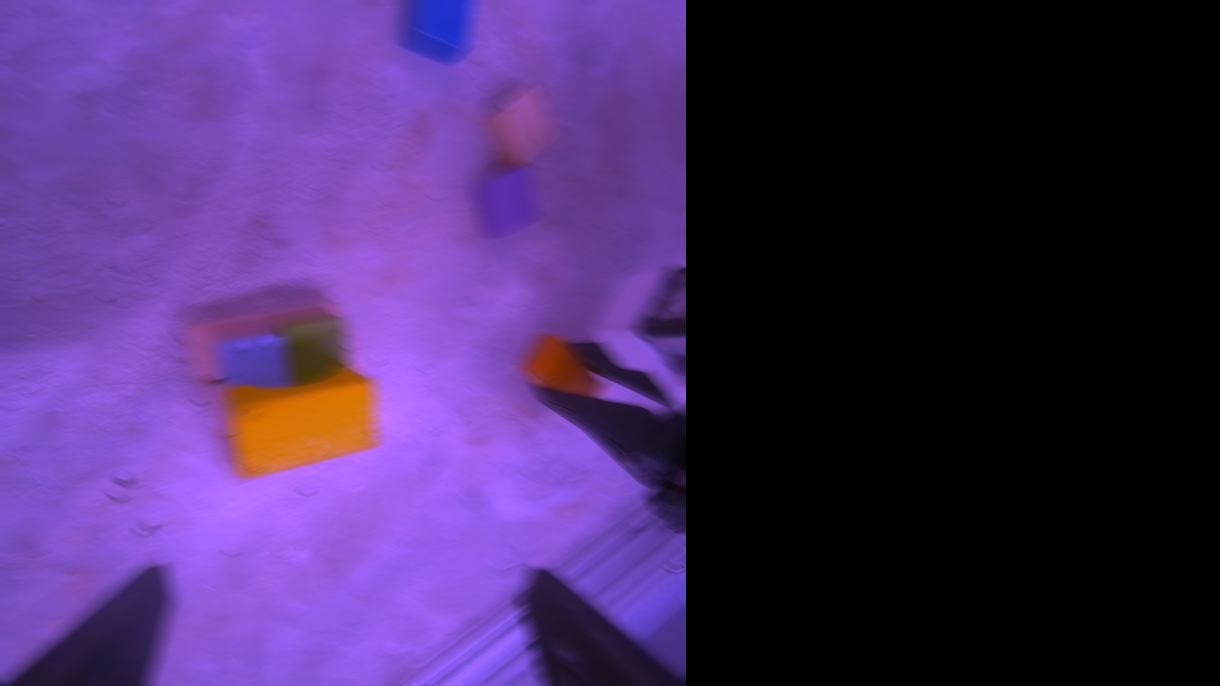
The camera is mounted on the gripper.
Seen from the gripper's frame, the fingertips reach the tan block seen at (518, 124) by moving 100mm to the right, 105mm up and 187mm forward.
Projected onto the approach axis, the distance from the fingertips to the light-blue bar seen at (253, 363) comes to 92mm.
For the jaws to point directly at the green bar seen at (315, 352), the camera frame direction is up.
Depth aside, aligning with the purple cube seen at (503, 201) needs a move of 93mm to the right and 68mm up.
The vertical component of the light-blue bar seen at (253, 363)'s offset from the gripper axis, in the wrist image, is 12mm up.
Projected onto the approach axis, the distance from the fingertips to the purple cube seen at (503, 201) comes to 173mm.
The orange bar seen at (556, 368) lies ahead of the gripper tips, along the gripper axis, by 167mm.
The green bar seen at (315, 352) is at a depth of 180mm.
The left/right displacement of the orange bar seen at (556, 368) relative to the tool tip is 145mm to the right.
